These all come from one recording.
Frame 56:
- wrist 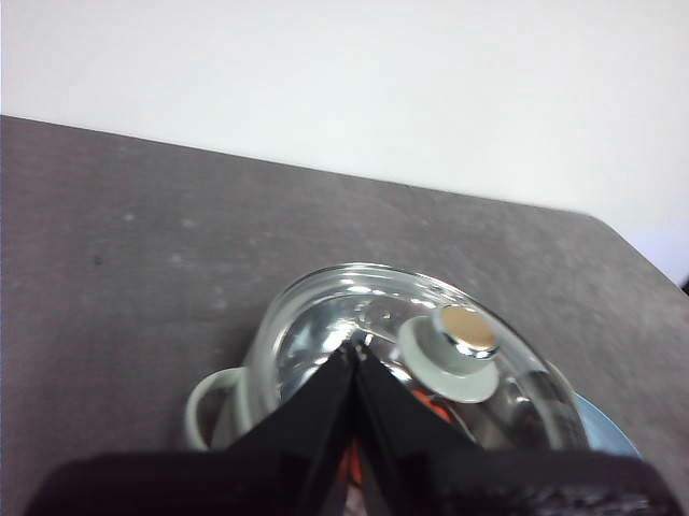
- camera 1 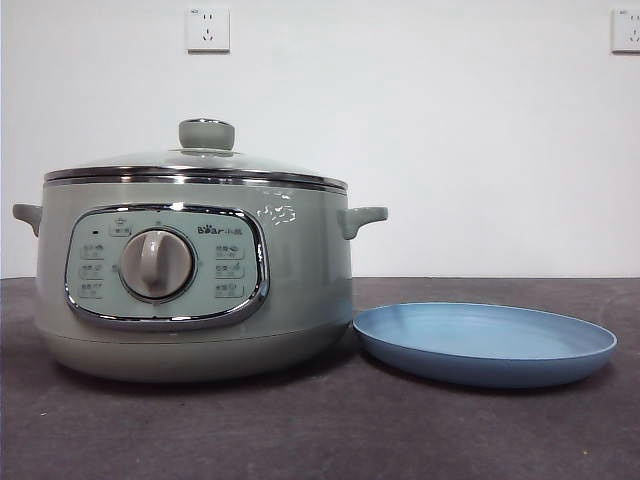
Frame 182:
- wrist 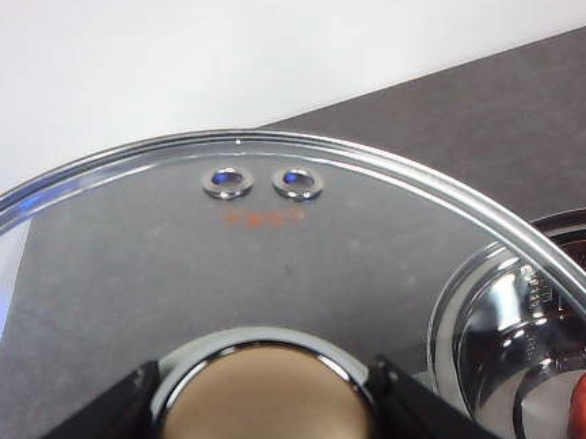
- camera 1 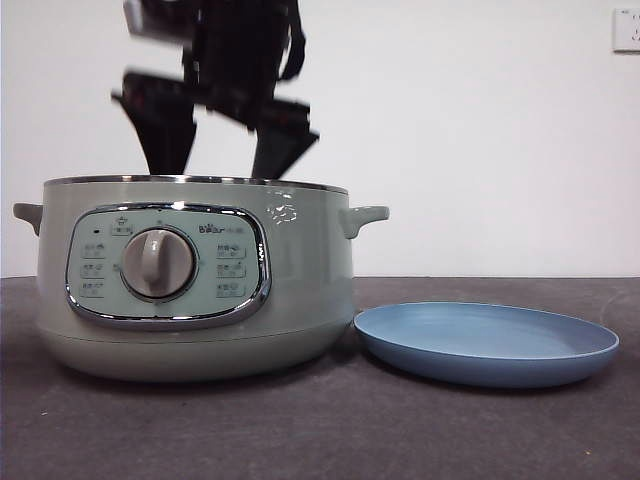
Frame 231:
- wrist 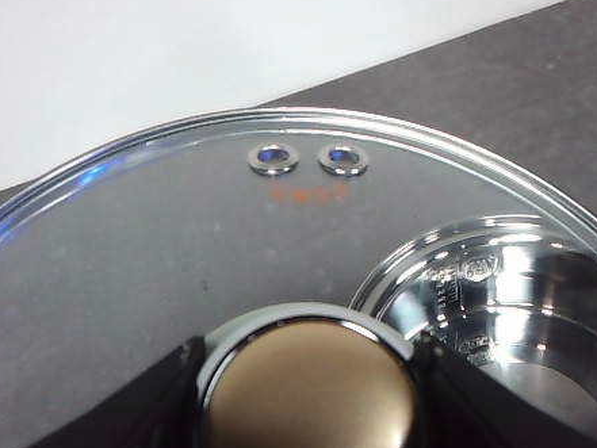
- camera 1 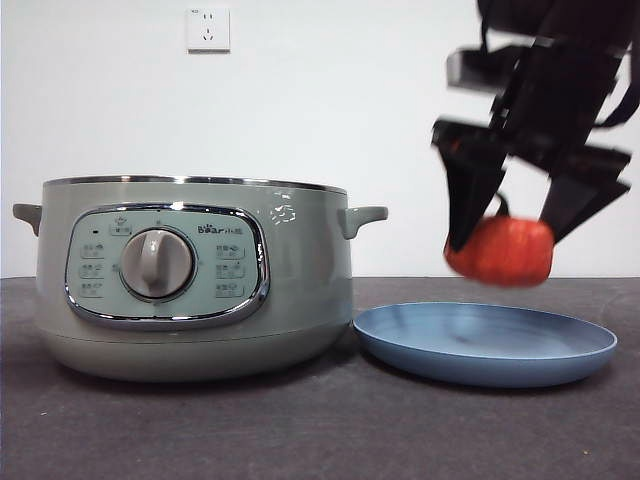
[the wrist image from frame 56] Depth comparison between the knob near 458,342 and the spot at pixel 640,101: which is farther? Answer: spot at pixel 640,101
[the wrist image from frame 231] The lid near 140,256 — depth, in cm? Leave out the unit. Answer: 16.9
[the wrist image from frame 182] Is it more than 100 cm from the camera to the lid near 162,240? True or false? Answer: False
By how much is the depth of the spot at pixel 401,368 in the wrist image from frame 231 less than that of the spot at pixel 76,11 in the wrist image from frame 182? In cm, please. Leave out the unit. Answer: 60.7
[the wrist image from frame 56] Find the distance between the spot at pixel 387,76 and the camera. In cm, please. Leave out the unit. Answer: 77.8
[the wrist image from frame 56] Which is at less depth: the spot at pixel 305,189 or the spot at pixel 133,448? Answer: spot at pixel 133,448
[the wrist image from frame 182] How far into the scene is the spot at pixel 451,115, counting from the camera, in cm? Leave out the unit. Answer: 79.6
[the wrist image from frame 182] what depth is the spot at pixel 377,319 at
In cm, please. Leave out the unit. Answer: 56.3
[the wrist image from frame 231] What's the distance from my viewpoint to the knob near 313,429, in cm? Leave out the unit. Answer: 10.3
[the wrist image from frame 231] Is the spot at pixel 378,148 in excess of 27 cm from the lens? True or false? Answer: False
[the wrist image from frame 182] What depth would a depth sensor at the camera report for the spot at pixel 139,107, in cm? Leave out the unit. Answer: 81.4
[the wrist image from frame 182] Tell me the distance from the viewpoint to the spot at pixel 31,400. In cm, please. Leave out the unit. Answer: 60.3
